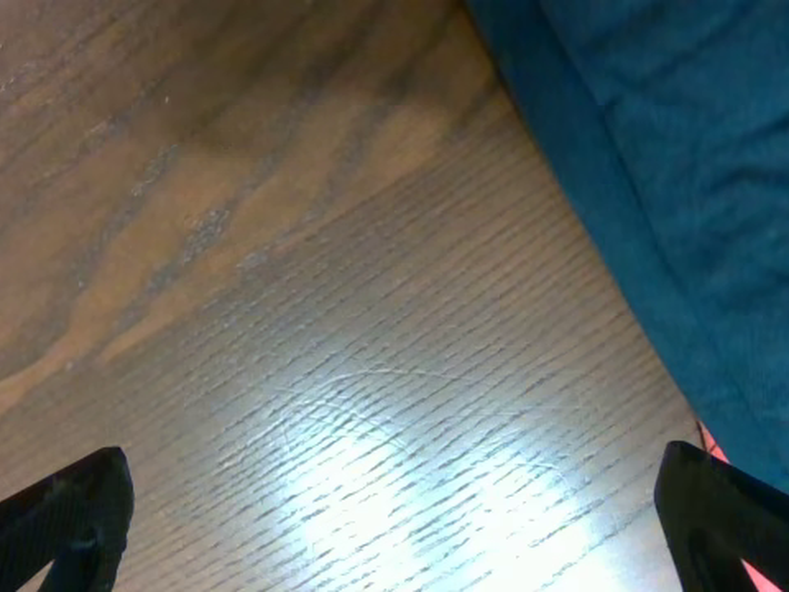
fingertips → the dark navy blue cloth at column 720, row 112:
15.0 cm
